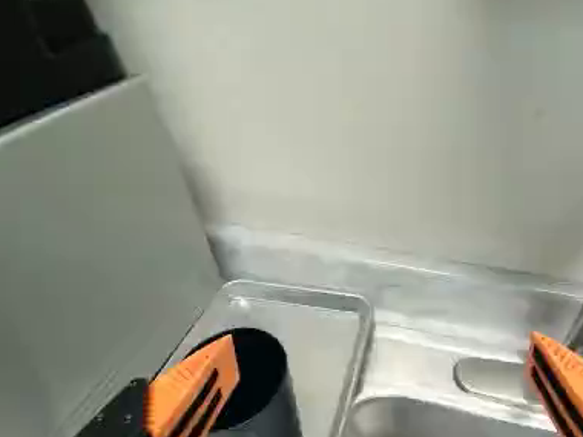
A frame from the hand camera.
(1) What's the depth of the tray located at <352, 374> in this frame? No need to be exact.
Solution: 17 in.
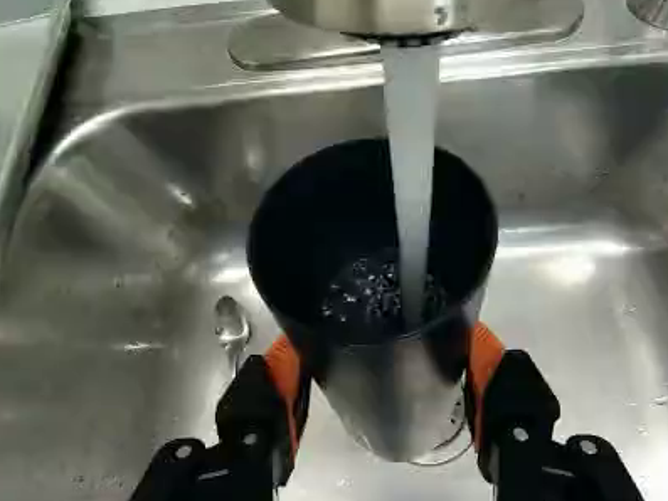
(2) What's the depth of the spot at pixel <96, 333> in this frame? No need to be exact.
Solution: 13 in.
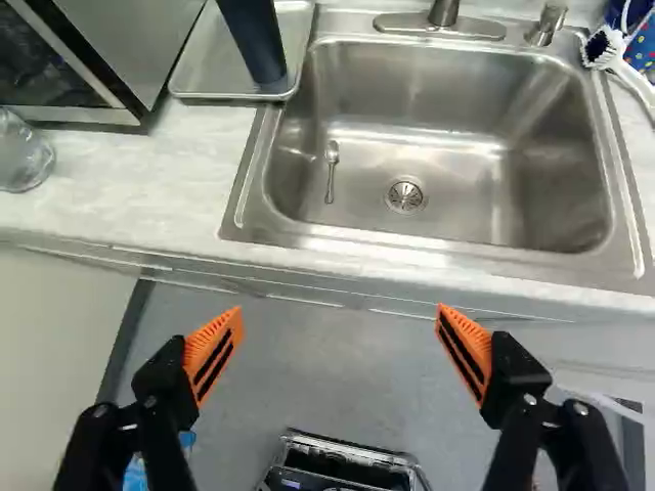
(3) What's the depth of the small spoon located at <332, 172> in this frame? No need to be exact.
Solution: 25 in.
